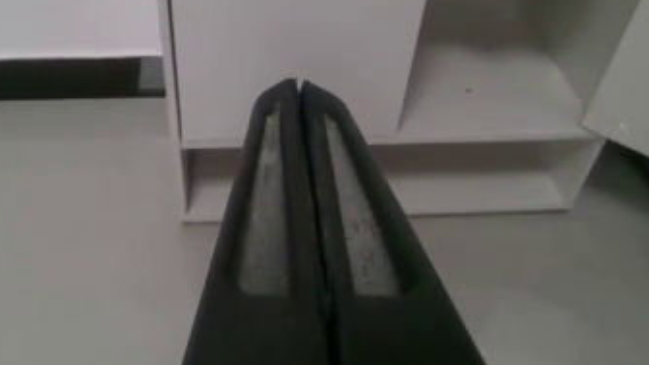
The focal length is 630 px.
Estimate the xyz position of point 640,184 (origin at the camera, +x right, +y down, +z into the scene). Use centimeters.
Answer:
(46.5, 0.0, 101.2)

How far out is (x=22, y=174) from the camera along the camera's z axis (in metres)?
0.886

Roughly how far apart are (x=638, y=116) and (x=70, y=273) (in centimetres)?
71.6

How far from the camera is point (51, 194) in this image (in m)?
0.869

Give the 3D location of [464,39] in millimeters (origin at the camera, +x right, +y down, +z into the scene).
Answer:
(201, -209, 945)

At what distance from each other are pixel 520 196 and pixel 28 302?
26.45 inches

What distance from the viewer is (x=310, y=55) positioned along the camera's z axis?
2.210 feet

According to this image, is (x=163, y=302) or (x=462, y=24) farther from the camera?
(x=462, y=24)

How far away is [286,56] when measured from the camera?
2.197 ft

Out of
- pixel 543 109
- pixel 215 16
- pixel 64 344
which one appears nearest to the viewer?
pixel 215 16

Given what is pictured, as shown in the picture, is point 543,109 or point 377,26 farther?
point 543,109

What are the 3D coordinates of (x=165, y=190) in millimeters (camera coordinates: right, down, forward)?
(-229, 11, 897)

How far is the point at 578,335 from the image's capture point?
834 millimetres

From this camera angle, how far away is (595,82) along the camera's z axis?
81.5 centimetres

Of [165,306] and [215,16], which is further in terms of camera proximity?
[165,306]

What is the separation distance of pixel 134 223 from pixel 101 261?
0.071m

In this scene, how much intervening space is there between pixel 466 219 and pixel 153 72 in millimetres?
521

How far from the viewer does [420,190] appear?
90.8cm

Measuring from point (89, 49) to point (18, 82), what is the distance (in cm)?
13.2

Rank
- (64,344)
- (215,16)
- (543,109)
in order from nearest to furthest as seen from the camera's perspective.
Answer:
(215,16), (64,344), (543,109)

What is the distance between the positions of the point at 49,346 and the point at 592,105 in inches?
27.81

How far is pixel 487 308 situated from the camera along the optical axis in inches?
33.06

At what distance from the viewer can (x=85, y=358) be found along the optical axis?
728mm
